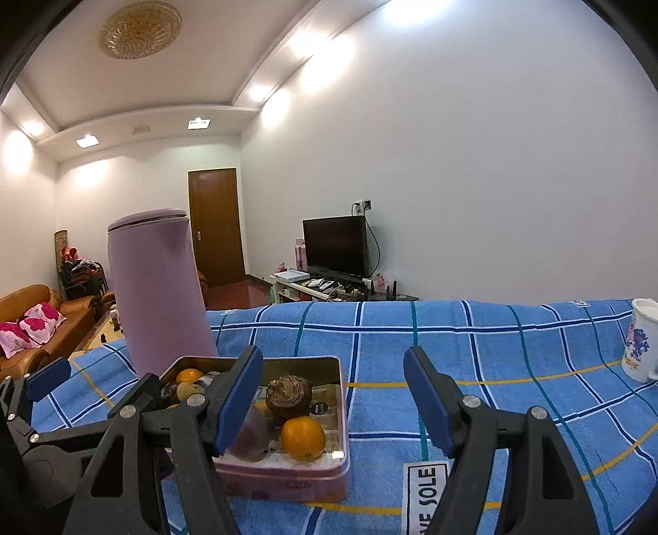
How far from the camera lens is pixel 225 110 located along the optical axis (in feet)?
9.37

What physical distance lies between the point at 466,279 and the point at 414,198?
599mm

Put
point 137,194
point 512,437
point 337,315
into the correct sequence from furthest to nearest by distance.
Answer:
point 137,194
point 337,315
point 512,437

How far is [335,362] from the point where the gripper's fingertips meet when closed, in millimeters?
148

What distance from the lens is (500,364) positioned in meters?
0.27

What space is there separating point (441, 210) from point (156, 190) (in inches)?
165.31

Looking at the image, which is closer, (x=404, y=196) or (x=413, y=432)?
(x=413, y=432)

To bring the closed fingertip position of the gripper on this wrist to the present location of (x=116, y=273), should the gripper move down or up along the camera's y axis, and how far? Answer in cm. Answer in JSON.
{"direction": "up", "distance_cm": 5.0}

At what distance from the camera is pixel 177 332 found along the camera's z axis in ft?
0.89

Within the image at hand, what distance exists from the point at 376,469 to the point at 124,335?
34.5 cm

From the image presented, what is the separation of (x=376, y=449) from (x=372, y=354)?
0.456 ft

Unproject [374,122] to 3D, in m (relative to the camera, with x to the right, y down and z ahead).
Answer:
(0.308, -1.202, 1.587)

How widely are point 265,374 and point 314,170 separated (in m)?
2.34

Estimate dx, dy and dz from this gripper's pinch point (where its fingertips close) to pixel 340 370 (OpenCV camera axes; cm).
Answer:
(0.7, 5.0, 11.2)

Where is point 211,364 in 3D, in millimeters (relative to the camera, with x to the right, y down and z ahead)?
(-147, 99, 272)

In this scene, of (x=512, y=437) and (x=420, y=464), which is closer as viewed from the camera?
(x=512, y=437)

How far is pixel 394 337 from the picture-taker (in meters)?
0.32

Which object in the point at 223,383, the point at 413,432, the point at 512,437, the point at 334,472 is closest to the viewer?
the point at 512,437

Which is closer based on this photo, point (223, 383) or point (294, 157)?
point (223, 383)

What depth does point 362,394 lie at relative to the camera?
0.880ft

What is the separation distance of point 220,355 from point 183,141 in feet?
15.25

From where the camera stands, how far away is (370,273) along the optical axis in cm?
187.8

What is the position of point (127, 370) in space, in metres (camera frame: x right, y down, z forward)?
(-0.325, 0.137, 0.285)

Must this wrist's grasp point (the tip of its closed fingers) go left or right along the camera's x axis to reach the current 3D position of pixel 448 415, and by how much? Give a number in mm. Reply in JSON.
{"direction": "right", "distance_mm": 38}

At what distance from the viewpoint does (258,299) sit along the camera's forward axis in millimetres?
3355

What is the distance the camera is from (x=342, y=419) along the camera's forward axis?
0.575ft

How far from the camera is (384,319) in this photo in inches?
13.55
